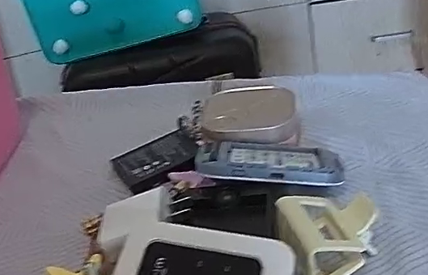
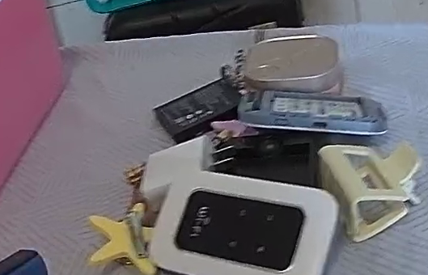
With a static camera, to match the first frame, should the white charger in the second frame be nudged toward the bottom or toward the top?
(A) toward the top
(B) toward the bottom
B
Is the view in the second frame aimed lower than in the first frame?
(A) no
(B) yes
B
